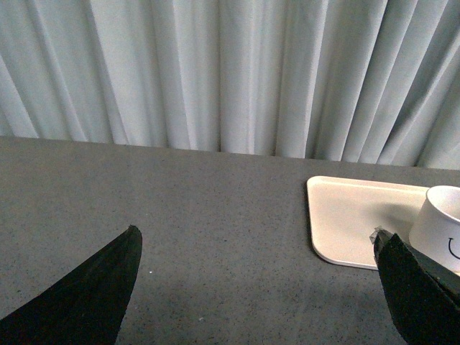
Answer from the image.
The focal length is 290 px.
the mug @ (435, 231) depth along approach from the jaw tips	19cm
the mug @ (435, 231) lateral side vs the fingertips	right
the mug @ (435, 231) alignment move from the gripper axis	right 24cm / down 16cm
